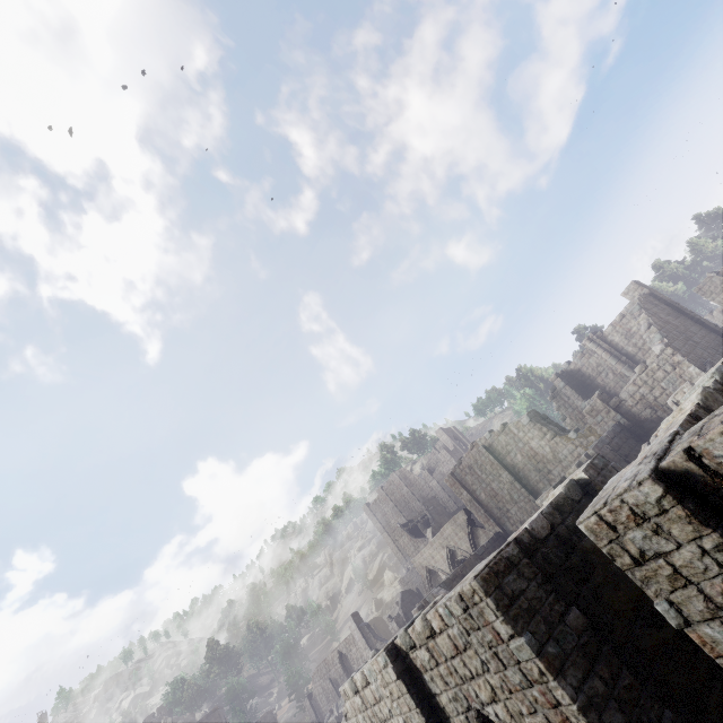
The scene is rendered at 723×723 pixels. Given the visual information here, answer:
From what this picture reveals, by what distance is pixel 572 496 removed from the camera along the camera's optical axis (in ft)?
29.0

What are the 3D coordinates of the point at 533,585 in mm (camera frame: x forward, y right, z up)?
(6578, 3135, -4080)

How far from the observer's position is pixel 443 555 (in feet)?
117

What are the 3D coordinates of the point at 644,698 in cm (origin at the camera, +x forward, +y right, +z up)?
(569, 446, -531)

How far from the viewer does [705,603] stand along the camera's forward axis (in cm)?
379

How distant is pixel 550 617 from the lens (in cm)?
623

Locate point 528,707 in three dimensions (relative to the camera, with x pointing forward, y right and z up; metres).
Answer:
(6.05, 2.79, -5.80)

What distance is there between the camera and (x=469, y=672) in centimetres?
755

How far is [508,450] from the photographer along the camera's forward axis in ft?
93.7

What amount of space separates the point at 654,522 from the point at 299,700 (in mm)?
75067

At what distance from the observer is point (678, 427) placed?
5.03 metres

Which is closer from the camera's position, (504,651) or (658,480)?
(658,480)

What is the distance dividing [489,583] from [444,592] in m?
20.7

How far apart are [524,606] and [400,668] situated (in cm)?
500

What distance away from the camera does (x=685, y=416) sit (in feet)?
17.5

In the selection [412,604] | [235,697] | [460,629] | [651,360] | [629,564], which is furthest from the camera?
[235,697]

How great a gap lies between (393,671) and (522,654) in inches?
190

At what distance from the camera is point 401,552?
203 feet

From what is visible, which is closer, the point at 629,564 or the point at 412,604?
the point at 629,564

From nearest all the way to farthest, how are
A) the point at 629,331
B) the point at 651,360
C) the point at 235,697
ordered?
the point at 651,360
the point at 629,331
the point at 235,697

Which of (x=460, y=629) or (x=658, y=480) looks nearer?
(x=658, y=480)

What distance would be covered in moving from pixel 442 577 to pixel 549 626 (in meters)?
35.1

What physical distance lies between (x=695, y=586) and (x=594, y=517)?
1.02 metres
